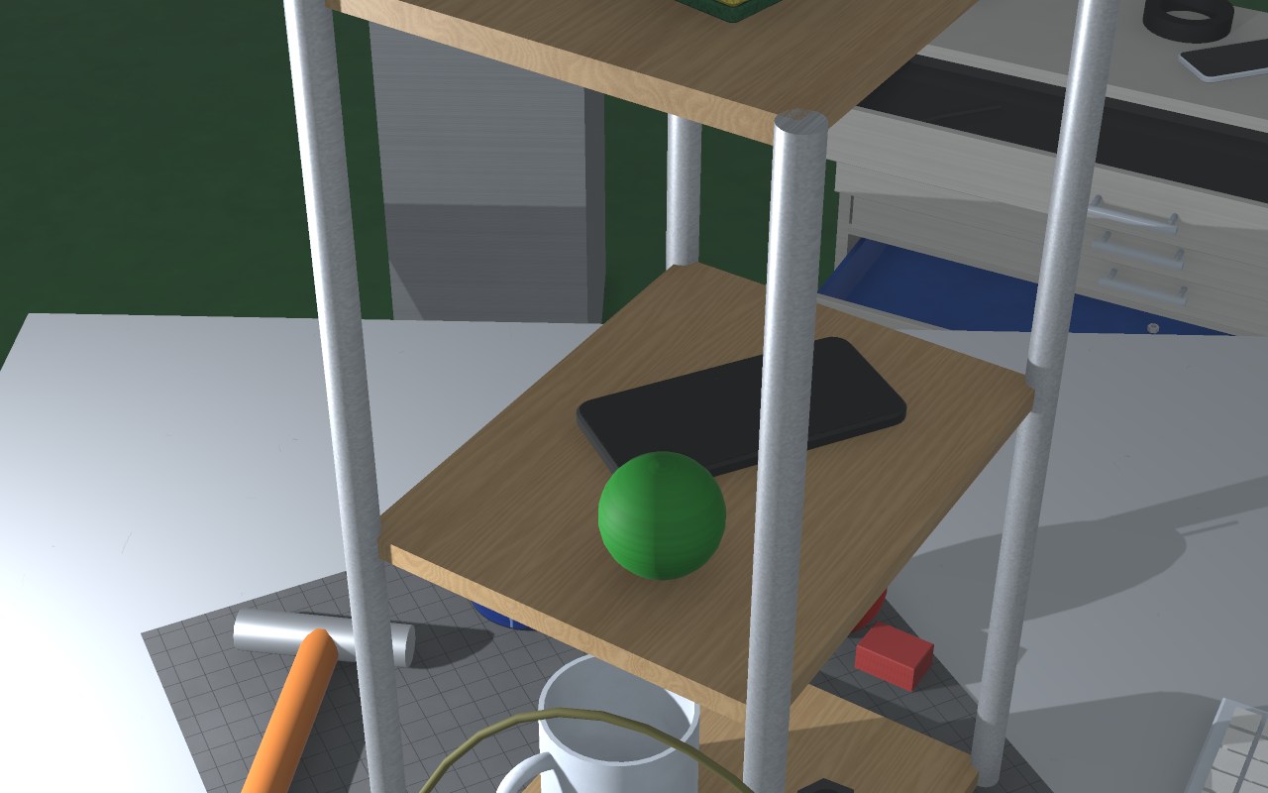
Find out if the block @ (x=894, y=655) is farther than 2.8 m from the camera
nope

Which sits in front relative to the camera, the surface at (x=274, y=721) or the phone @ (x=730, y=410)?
The phone @ (x=730, y=410), by the look of it.

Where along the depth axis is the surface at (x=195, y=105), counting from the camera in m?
Roughly 3.399 m from the viewpoint.

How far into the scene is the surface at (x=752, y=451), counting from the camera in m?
Maybe 0.963 m.

